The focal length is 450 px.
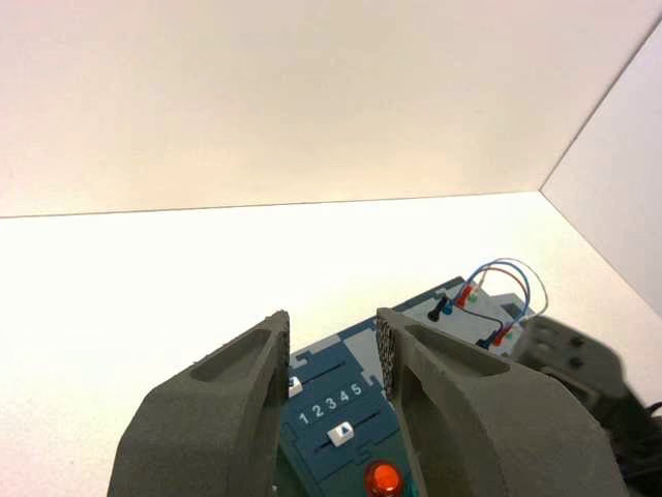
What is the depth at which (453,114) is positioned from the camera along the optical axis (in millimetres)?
705

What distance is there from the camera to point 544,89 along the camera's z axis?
0.736m

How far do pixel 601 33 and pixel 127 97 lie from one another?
0.681 m

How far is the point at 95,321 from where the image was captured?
493 millimetres

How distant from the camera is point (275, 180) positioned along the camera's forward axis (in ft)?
2.215

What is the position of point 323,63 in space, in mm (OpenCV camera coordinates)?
(-10, -232, 564)

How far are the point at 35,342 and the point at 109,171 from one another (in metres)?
0.229

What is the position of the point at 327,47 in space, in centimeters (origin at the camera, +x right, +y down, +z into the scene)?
(-0.5, -24.6, 54.9)

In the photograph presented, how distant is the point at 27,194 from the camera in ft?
1.787

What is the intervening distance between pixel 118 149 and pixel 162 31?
15.9 centimetres

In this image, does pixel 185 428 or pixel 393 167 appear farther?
pixel 393 167

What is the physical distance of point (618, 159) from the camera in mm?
792

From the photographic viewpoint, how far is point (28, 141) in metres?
0.500

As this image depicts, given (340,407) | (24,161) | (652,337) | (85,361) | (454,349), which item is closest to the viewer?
(454,349)

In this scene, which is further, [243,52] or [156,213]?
[156,213]

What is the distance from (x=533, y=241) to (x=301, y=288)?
1.493 ft

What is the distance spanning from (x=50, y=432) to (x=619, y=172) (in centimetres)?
90.5

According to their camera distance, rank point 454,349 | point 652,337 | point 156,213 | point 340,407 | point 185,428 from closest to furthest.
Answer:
point 185,428 < point 454,349 < point 340,407 < point 156,213 < point 652,337

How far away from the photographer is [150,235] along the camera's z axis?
602 mm

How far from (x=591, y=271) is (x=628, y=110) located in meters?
0.274

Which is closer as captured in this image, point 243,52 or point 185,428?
point 185,428

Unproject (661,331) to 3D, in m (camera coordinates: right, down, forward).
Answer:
(0.520, 0.132, 0.731)

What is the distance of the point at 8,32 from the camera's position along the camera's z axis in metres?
0.419
